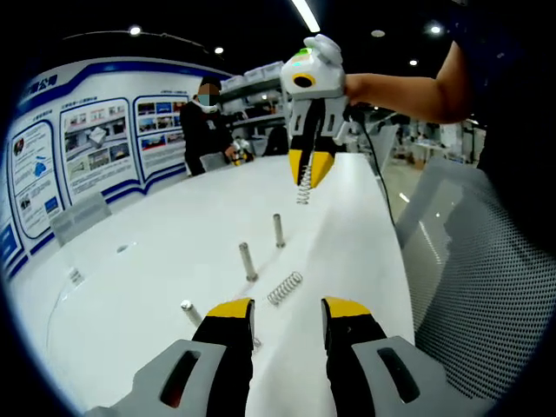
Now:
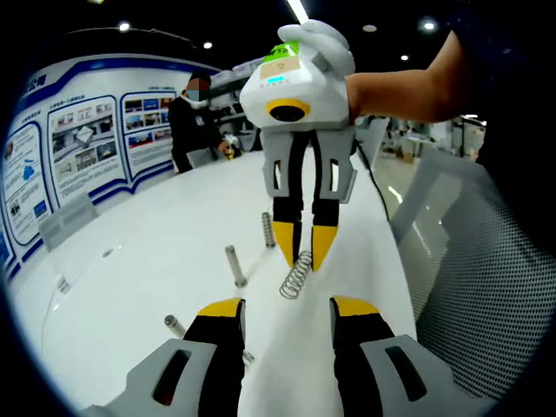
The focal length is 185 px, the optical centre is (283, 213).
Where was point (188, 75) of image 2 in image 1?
[199, 79]
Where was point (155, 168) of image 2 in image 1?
[167, 171]
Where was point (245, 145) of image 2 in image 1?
[257, 150]
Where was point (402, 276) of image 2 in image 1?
[404, 277]
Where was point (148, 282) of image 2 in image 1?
[162, 277]
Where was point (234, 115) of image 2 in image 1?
[246, 120]
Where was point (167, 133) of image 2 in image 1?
[179, 136]
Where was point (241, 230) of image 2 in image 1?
[253, 231]
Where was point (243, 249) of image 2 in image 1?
[254, 249]
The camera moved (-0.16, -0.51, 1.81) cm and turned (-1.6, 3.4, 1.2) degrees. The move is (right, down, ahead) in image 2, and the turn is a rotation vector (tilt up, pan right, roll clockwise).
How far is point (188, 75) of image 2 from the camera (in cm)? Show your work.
In image 1: (199, 79)
Lens distortion: too large to triangulate
Depth by eye ≈ 205.2 cm
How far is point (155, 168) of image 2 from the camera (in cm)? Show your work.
In image 1: (167, 171)
Lens distortion: too large to triangulate
Depth by eye ≈ 193.8 cm
